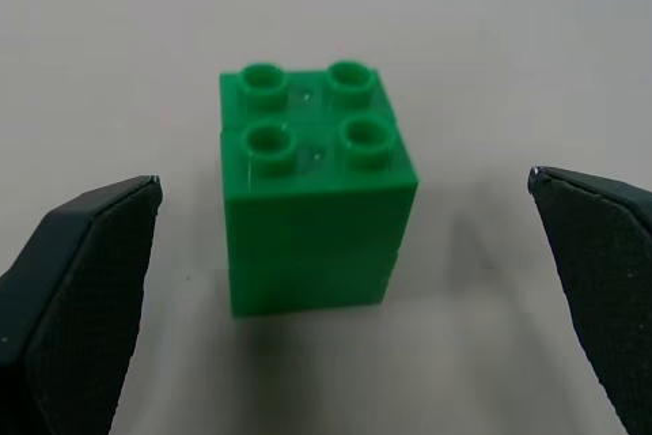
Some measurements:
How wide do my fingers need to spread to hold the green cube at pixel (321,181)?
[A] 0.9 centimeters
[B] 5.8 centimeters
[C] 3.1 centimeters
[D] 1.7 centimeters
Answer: [C]
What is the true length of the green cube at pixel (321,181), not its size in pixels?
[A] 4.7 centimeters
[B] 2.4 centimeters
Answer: [A]
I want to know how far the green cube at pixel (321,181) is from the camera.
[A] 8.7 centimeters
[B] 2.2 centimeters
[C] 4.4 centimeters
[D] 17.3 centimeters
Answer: [A]
